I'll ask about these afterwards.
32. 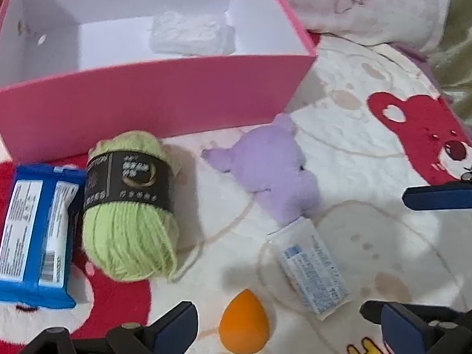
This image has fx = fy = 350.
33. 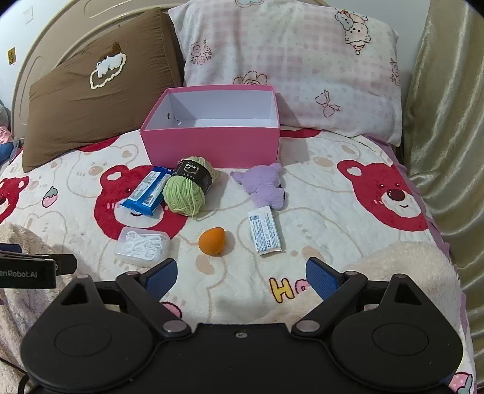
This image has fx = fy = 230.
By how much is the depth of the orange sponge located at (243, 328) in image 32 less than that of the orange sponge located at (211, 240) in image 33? 9.1 cm
